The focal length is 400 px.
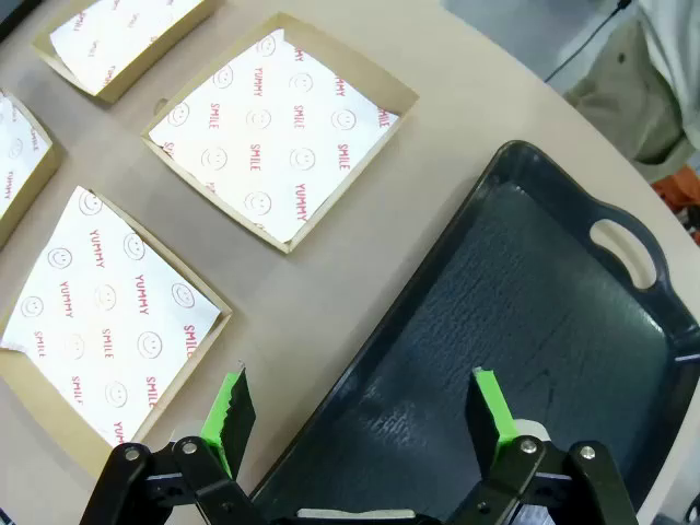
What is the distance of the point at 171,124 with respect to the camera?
9.58 inches

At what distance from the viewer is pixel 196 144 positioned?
0.252m

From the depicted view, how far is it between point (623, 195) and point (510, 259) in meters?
0.151

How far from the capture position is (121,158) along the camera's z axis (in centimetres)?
24.4

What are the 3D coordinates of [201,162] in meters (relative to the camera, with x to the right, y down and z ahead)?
(-0.105, -0.075, 0.251)

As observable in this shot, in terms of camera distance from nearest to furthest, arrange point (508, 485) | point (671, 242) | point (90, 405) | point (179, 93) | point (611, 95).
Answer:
1. point (508, 485)
2. point (90, 405)
3. point (179, 93)
4. point (671, 242)
5. point (611, 95)

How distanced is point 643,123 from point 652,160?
0.200 ft

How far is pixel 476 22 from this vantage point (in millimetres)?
976

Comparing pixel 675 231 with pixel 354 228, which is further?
pixel 675 231

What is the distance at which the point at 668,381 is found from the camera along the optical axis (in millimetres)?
276

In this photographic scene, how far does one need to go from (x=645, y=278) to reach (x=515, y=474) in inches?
11.98

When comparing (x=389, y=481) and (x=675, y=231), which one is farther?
(x=675, y=231)

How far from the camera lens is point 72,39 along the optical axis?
0.251 m

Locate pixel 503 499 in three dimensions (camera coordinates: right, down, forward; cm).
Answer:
(3.1, 4.8, 7.0)

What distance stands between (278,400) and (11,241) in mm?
240

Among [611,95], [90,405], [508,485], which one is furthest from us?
[611,95]

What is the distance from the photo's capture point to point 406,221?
26.4 cm

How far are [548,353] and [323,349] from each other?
162mm

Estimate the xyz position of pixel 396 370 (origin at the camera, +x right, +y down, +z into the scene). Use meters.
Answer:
(0.026, 0.062, 0.245)

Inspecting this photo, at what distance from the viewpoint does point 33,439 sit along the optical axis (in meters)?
0.202

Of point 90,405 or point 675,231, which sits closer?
point 90,405

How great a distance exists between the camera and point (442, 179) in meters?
0.274

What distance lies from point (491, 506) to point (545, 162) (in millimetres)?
262
